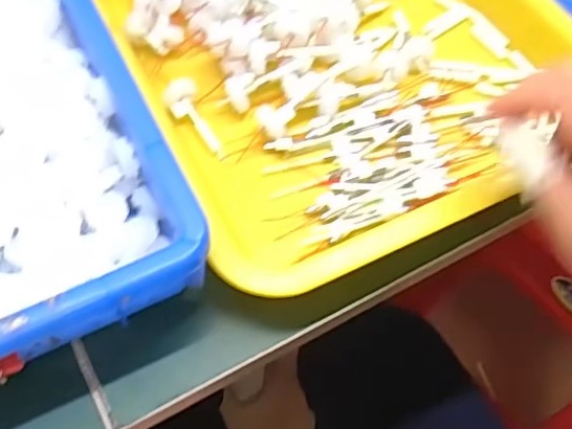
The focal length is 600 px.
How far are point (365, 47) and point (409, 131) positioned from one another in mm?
64

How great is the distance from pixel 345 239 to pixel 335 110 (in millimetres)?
85

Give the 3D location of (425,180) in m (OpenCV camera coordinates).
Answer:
(0.076, -0.018, 0.335)

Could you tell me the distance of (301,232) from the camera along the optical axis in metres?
0.319

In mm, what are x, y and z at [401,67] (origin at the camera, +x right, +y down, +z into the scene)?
(70, -90, 374)

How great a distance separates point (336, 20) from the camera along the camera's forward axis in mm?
369

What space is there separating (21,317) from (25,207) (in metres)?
0.086

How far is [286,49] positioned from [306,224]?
109 mm

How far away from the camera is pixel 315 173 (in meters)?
0.339

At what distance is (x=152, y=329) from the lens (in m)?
0.303

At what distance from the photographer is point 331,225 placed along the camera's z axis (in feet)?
1.052

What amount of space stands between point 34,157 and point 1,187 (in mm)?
23

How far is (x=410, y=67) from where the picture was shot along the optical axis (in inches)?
14.78

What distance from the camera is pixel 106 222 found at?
0.979ft

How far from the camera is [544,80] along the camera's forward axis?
0.268 metres

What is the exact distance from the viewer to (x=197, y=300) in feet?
1.018

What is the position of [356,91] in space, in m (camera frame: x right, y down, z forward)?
(0.041, -0.074, 0.365)
